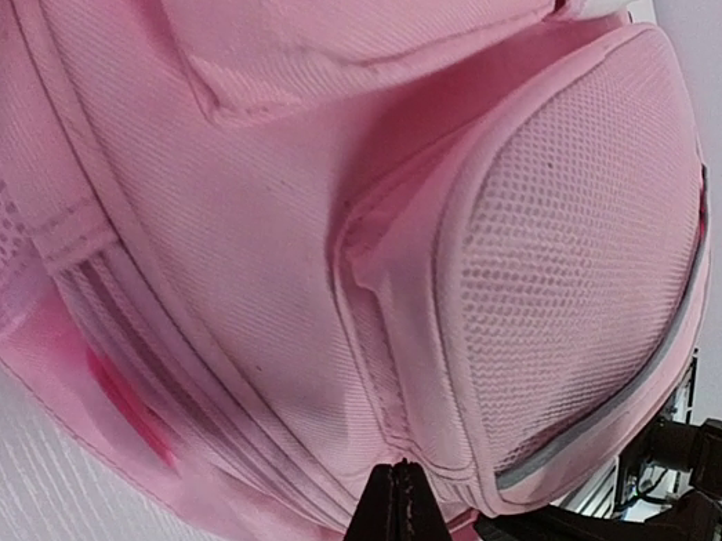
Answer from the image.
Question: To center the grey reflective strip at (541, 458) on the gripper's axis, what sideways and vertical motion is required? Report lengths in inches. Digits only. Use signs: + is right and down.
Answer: 1.6, 0.9

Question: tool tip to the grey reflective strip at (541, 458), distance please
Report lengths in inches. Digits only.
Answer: 2.0

